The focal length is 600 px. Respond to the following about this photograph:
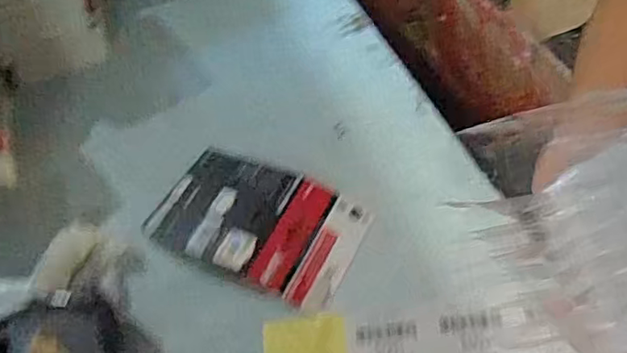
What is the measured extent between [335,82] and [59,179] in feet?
0.950

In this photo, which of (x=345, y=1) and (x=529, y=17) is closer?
(x=345, y=1)

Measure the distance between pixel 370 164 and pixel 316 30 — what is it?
0.652 feet

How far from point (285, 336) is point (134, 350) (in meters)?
0.109

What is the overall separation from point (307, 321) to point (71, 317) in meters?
0.172

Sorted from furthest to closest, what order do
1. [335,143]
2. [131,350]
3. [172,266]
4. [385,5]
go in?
[385,5]
[335,143]
[172,266]
[131,350]

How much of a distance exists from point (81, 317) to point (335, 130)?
0.270 meters

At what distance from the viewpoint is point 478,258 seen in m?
0.447

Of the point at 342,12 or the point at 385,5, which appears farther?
the point at 385,5

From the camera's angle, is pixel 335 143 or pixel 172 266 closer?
pixel 172 266

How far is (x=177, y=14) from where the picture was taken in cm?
69.2

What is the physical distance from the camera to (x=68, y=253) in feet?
1.589

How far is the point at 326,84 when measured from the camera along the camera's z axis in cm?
59.7

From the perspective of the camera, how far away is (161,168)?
55.3 cm

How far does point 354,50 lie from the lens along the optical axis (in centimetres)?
61.8

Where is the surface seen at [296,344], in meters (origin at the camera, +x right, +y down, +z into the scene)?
(-0.012, 0.121, 0.429)

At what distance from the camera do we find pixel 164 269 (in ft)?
1.562

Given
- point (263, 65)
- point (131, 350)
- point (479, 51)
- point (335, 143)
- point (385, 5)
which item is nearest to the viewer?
point (131, 350)

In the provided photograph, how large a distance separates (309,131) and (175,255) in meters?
0.170

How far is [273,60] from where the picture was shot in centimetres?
63.2

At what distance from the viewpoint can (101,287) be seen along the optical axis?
1.529 ft

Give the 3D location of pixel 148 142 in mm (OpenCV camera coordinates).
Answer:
(-160, -33, 580)

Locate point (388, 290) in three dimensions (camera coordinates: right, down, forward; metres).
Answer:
(0.057, 0.086, 0.450)
